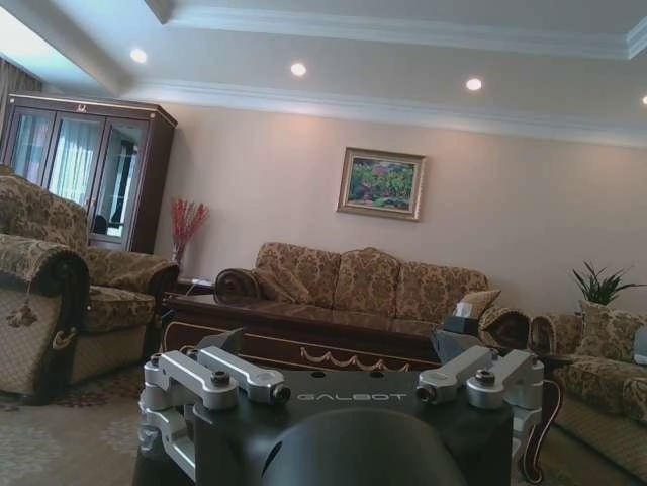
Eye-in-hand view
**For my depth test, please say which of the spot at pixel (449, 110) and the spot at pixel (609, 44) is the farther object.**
the spot at pixel (449, 110)

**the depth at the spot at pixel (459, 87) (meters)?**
about 3.47 m

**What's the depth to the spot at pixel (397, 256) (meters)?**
about 3.75 m

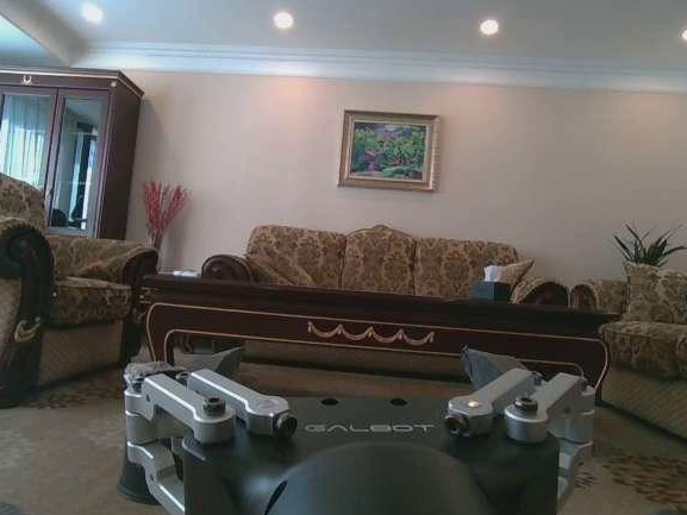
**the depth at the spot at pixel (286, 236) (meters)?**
about 3.57 m

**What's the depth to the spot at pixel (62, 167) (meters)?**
about 3.62 m

